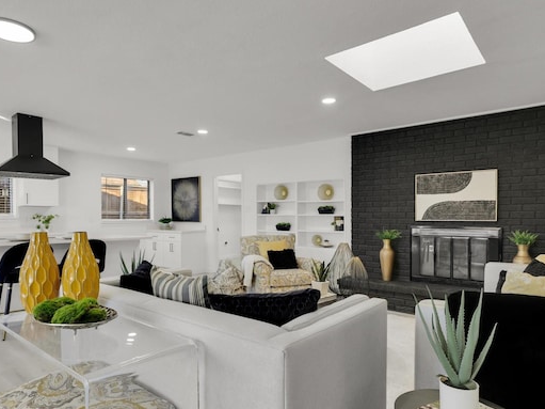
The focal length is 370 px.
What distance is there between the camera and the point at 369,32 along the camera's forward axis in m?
2.32

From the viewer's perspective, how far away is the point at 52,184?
18.9 ft

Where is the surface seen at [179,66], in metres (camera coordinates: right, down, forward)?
(-0.70, -1.04, 2.79)

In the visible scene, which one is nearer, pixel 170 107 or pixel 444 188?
pixel 170 107

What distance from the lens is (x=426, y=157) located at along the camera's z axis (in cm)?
467

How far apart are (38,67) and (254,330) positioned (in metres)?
2.66

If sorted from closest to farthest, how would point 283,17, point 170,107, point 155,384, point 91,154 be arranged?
point 155,384 → point 283,17 → point 170,107 → point 91,154

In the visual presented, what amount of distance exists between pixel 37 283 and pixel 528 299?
7.19 ft

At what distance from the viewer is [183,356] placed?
143cm

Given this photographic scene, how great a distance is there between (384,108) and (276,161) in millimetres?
2502

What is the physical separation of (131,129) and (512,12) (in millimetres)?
4127

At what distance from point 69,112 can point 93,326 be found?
3197mm

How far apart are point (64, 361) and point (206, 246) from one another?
6.14m

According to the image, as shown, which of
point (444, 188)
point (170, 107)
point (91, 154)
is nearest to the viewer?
point (170, 107)

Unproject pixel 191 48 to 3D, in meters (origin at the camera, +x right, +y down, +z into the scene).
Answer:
(-0.55, -1.05, 2.49)

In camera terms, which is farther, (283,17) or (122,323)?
(283,17)

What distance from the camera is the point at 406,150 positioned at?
482 centimetres

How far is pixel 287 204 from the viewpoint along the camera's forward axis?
642 centimetres

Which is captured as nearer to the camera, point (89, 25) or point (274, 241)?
point (89, 25)

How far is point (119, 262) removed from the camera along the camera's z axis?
4.78 metres

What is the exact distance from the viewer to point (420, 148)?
471 cm

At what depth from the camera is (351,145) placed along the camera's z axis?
5.32m

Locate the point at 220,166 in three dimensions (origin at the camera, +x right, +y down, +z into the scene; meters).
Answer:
(-1.02, -0.74, 7.09)
